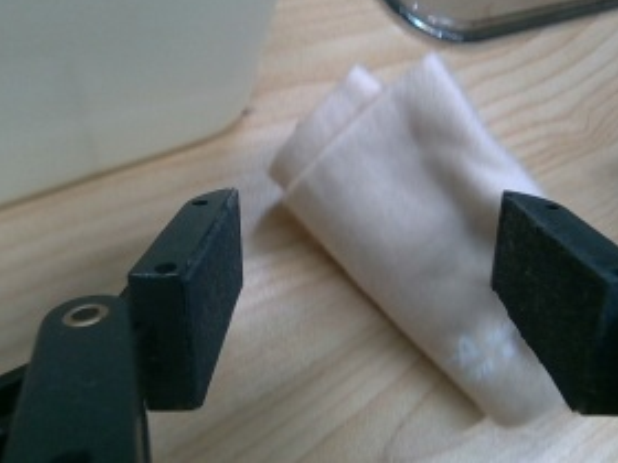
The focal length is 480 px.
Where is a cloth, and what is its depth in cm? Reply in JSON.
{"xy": [391, 170], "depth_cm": 12.4}
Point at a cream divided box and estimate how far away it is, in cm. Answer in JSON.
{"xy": [58, 49], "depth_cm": 8.7}
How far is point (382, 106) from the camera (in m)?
0.11
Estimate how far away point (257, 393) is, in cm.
11.5
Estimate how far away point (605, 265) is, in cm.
7.0
